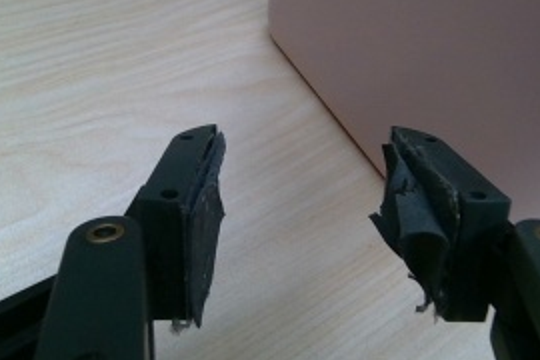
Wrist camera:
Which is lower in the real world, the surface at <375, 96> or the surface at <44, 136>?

surface at <44, 136>

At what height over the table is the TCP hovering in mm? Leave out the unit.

53

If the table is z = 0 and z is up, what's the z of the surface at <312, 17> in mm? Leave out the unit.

33

